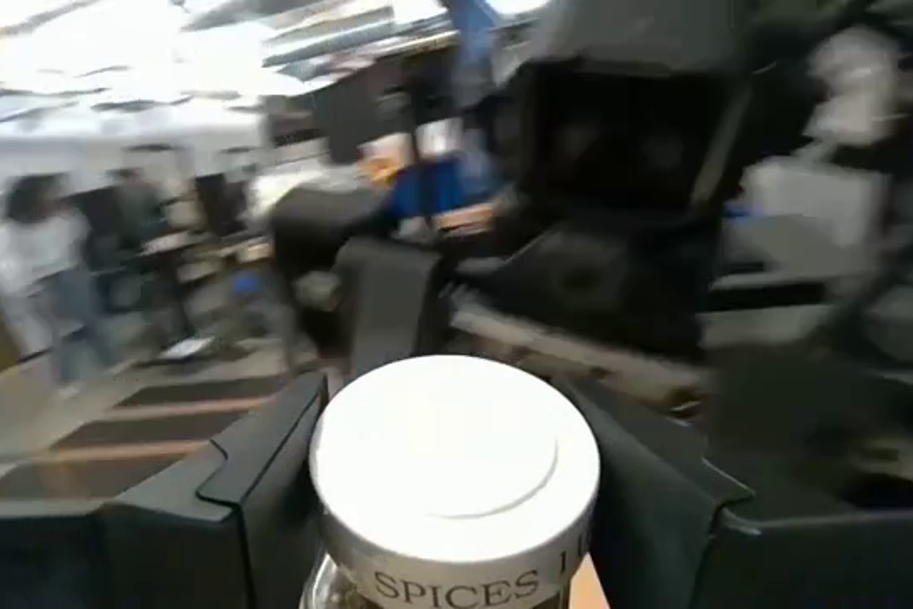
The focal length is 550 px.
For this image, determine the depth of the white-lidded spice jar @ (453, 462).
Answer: approx. 79 mm
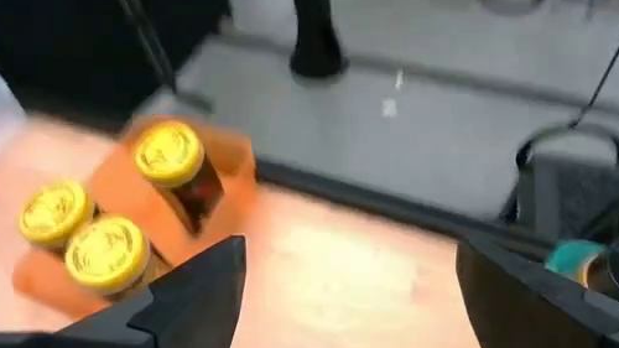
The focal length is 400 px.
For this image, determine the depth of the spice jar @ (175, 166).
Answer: approx. 287 mm
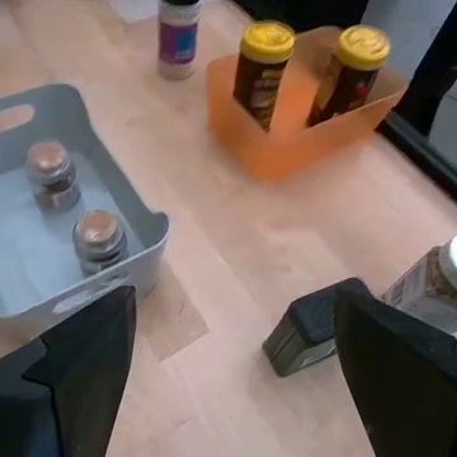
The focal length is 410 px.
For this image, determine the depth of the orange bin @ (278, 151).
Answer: approx. 381 mm
